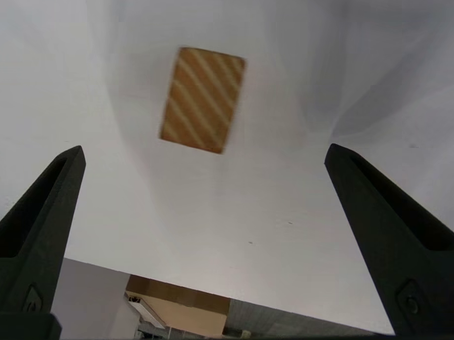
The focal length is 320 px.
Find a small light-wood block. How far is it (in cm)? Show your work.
Pixel: (208, 70)
Edges: (191, 146), (213, 51)
Size in pixels = sqrt((213 - 191)^2 + (146 - 51)^2) = 98 px
Actual size: about 3.5 cm
Depth = focal length * actual size / size in pixels = 320 * 3.5 / 98 = 11.4 cm
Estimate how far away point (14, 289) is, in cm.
6.7
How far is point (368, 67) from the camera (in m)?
0.105
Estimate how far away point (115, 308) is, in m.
0.712
